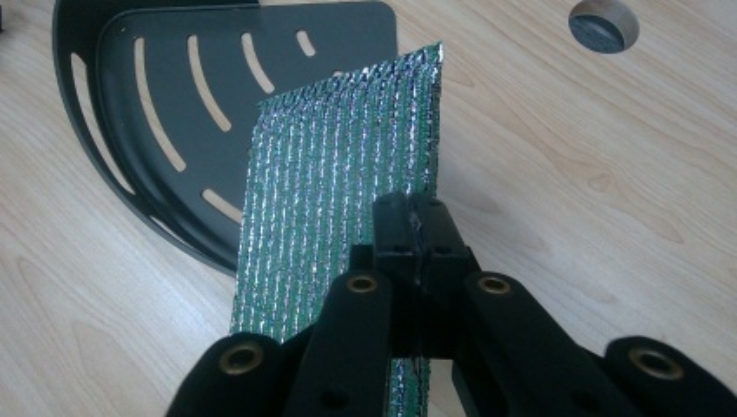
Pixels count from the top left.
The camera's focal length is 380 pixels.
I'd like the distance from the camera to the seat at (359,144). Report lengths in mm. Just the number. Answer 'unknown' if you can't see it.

unknown

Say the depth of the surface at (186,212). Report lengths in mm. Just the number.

241

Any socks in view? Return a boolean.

false

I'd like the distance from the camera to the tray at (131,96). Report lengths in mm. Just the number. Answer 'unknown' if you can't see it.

266

